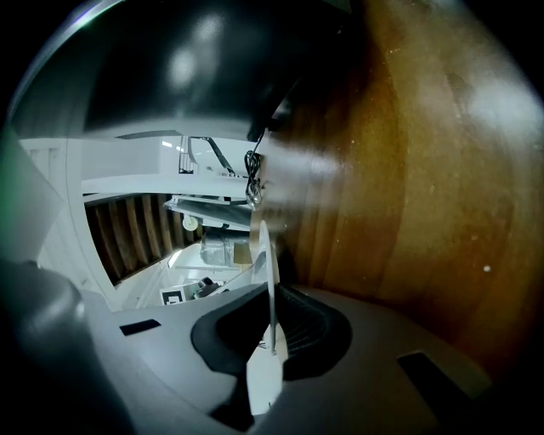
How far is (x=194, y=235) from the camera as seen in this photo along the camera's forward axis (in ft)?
10.163

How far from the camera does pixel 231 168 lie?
1.437m

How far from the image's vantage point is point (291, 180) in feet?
0.711

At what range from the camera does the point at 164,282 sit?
2.771 m

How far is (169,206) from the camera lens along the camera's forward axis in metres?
0.902

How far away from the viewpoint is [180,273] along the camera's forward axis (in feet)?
10.593

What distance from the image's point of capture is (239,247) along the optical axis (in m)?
2.000

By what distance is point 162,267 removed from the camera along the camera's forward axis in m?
2.745

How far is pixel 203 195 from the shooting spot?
3.708 ft
